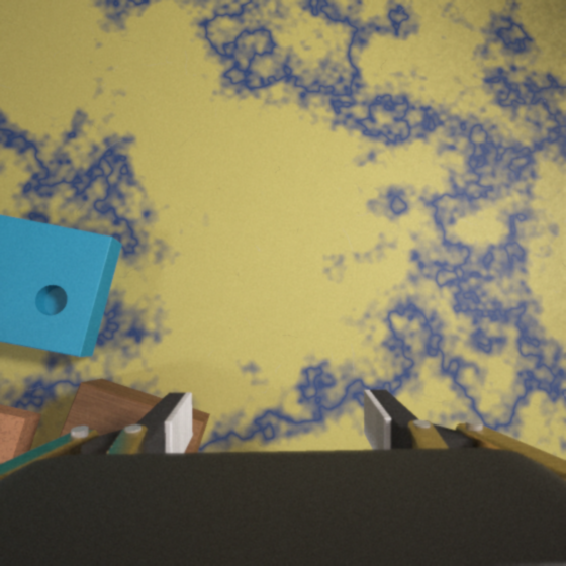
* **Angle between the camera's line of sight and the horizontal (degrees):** 80°
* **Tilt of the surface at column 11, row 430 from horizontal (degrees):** 0°
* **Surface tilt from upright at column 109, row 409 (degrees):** 90°
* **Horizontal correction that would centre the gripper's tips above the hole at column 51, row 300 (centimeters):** 12 cm
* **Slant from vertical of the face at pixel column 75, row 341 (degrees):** 90°
